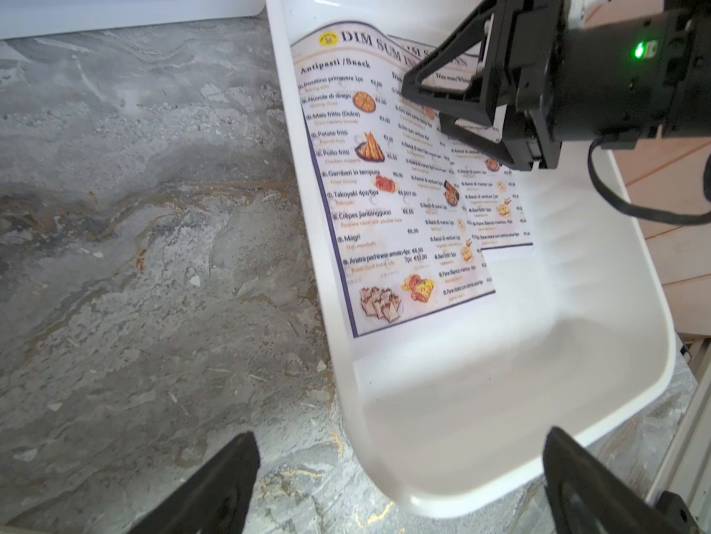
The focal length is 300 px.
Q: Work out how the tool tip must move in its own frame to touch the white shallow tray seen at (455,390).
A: Right by 0.039 m, down by 0.074 m, forward by 0.089 m
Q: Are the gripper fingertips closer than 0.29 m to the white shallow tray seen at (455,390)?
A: Yes
